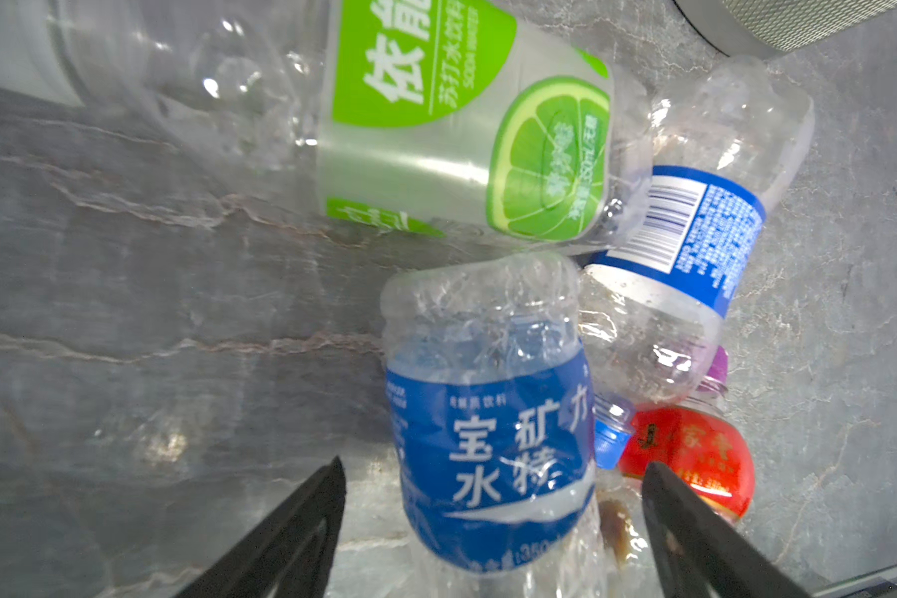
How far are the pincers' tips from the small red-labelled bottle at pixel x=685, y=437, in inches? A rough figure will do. 4 inches
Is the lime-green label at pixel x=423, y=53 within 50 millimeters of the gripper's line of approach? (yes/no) No
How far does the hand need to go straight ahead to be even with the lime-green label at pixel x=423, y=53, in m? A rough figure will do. 0.03 meters
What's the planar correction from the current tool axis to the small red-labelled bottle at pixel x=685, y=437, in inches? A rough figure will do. Right: 3 inches, down: 1 inch
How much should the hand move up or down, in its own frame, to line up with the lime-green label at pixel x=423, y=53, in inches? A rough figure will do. Up: 4 inches
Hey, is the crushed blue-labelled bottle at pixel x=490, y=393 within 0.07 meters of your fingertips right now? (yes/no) Yes
